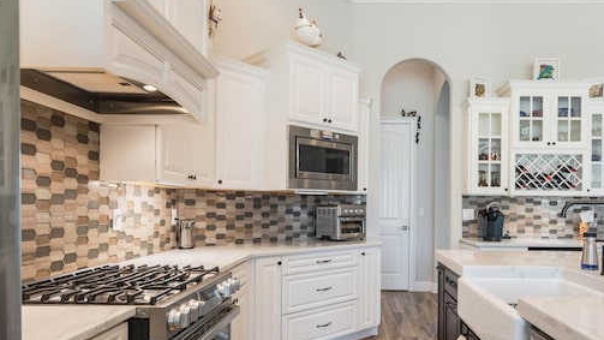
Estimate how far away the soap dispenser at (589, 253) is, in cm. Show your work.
Opposite edges: (589, 231), (589, 270)
Actual size ≈ 18.5 cm
Size in the image = 270 - 231 = 39 px
Focal length ≈ 380 px
Distance = focal length × actual size / size in the image = 380 × 18.5 / 39 = 180.3 cm
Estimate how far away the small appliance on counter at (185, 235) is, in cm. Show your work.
Opposite edges: (185, 218), (185, 249)
Actual size ≈ 22.8 cm
Size in the image = 249 - 218 = 31 px
Distance = focal length × actual size / size in the image = 380 × 22.8 / 31 = 279.5 cm
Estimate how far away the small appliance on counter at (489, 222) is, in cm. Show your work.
Opposite edges: (491, 202), (491, 241)
Actual size ≈ 38.9 cm
Size in the image = 241 - 202 = 39 px
Distance = focal length × actual size / size in the image = 380 × 38.9 / 39 = 379.0 cm
